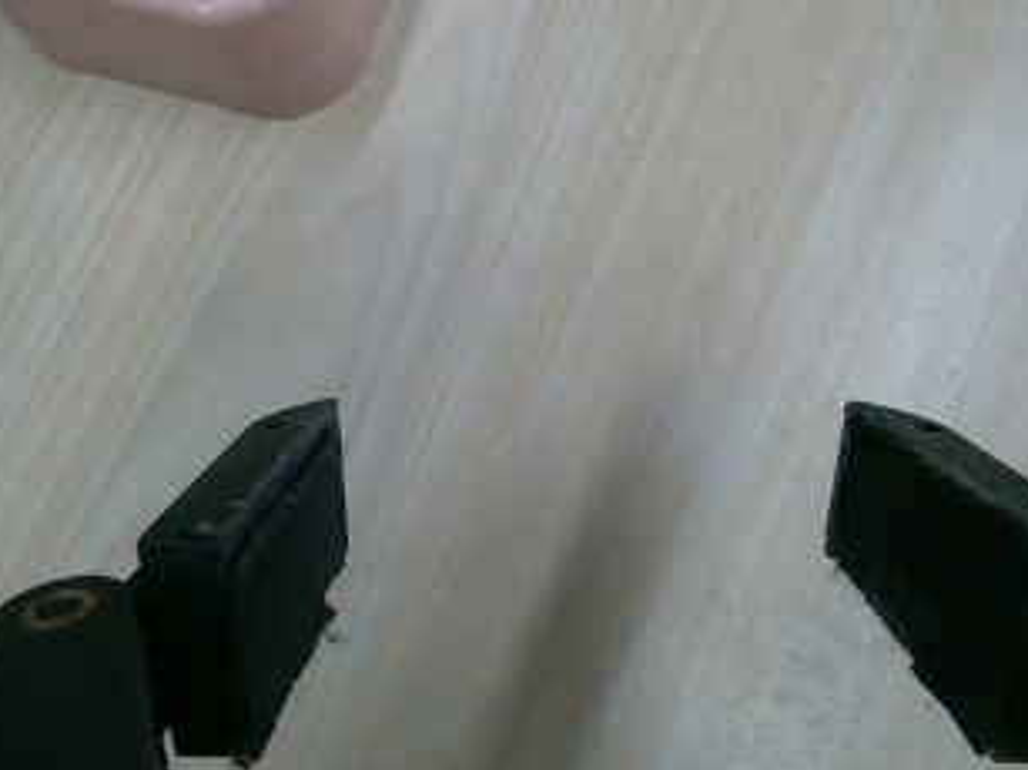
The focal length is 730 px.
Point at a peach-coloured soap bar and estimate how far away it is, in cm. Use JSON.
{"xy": [262, 58], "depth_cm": 14.7}
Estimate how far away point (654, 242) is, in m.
0.159
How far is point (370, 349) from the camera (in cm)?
15.8
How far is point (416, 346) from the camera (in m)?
0.157
